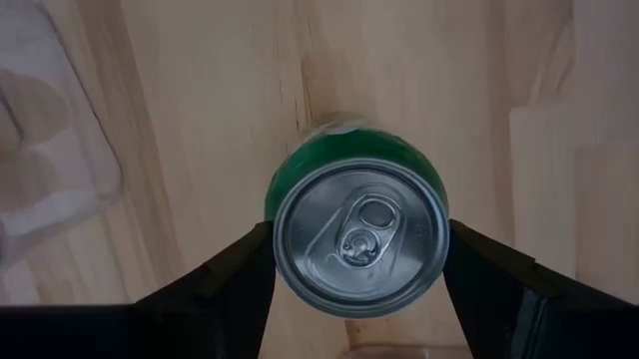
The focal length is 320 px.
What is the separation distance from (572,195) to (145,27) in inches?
12.67

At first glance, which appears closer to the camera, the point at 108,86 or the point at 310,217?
the point at 310,217

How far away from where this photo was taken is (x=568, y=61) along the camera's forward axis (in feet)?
0.715

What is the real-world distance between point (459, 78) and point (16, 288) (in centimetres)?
36.0

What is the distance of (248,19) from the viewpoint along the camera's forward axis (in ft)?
0.692

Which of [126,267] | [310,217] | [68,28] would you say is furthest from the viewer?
[126,267]

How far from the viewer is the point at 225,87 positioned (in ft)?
0.718

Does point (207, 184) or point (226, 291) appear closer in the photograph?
point (226, 291)

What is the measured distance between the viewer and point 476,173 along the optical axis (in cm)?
23.1

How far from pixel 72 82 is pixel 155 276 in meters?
0.148

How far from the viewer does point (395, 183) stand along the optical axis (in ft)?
0.302

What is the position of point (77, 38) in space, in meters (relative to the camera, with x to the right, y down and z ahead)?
(-0.162, -0.096, 0.212)

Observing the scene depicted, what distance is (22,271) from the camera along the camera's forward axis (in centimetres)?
24.1

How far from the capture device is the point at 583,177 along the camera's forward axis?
9.16 inches

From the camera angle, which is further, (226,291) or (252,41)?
(252,41)

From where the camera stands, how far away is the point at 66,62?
0.214 m

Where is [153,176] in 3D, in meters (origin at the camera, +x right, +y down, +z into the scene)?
(-0.120, -0.005, 0.229)

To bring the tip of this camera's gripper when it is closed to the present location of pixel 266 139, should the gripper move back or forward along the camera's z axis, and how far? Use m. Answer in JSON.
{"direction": "forward", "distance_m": 0.116}

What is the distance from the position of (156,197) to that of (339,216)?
7.29 inches

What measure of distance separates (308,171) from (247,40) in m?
0.157

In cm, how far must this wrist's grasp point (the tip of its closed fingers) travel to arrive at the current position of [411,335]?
18.8

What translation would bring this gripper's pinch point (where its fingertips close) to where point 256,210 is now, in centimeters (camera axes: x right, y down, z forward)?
(-5.8, 0.2, 12.5)

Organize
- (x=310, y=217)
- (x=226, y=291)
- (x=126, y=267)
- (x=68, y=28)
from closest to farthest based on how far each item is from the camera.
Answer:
(x=226, y=291), (x=310, y=217), (x=68, y=28), (x=126, y=267)

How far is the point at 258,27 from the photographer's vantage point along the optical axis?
0.696 feet

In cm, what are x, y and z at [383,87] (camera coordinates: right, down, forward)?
(4.2, -6.5, 22.0)

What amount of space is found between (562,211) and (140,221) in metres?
0.311

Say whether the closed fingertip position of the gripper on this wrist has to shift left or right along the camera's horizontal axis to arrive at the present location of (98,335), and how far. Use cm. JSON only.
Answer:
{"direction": "left", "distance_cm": 3.6}
